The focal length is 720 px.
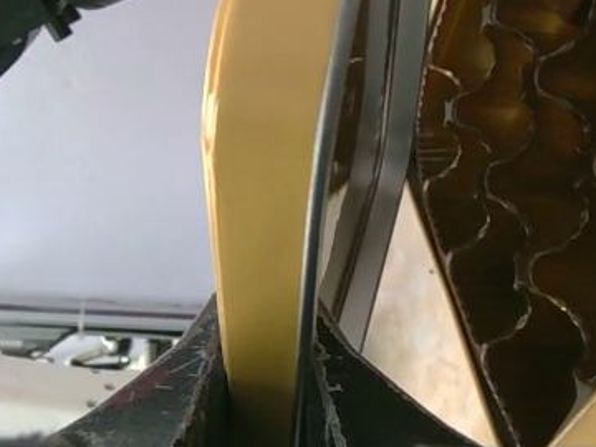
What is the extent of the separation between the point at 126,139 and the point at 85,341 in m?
0.28

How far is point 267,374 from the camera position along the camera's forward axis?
0.316 feet

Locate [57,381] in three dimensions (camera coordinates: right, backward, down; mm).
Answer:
(-156, -465, 102)

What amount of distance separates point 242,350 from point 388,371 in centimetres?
40.5

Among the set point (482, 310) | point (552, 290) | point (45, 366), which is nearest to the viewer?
point (552, 290)

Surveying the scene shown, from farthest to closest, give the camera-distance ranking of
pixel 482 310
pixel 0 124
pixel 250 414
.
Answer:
pixel 0 124, pixel 482 310, pixel 250 414

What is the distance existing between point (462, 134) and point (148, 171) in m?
0.48

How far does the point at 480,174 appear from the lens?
0.27 m

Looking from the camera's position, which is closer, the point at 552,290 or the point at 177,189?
the point at 552,290

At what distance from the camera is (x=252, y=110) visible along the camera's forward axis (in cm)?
8.7

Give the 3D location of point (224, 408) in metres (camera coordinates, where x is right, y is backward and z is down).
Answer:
(-0.009, -0.085, 0.022)

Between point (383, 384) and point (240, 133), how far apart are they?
37mm

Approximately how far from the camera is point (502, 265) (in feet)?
0.84

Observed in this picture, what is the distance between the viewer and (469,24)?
0.28 metres

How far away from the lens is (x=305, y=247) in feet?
0.30

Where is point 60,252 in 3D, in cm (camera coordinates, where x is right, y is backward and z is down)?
(-26.2, -78.6, 3.1)

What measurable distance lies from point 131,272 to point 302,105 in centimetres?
76.5

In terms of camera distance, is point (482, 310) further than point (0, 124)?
No

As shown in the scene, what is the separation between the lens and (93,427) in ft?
0.26

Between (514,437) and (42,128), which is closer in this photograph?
(514,437)

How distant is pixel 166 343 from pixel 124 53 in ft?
1.23

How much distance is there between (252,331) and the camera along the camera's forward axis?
0.10 metres

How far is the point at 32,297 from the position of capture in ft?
2.74
